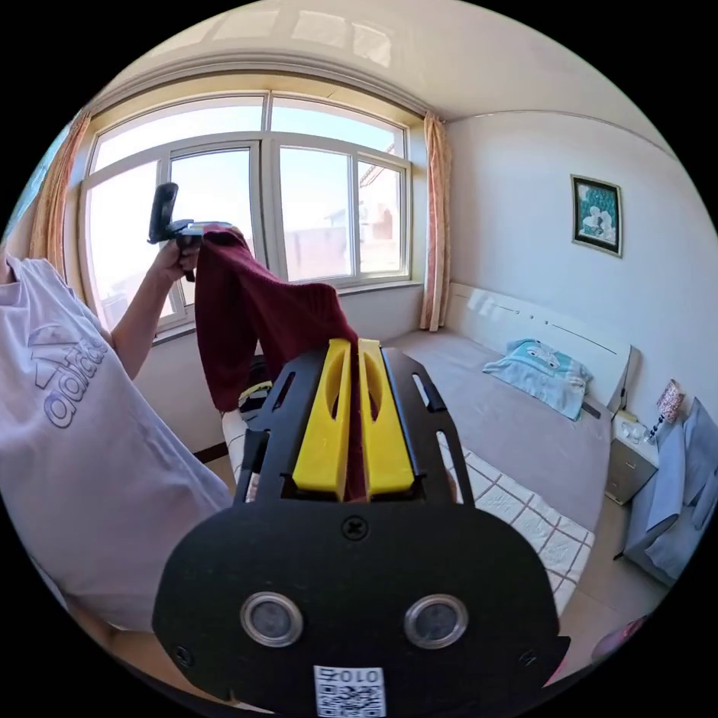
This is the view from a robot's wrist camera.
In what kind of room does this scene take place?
The scene takes place in a bedroom.
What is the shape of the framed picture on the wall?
Rectangular.
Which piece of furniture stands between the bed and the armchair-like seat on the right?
A small bedside cabinet stands between the bed and the seat.
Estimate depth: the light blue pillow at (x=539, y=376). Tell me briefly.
Estimated at 1.21 meters.
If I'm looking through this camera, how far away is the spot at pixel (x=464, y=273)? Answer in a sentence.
That's 1.86 meters.
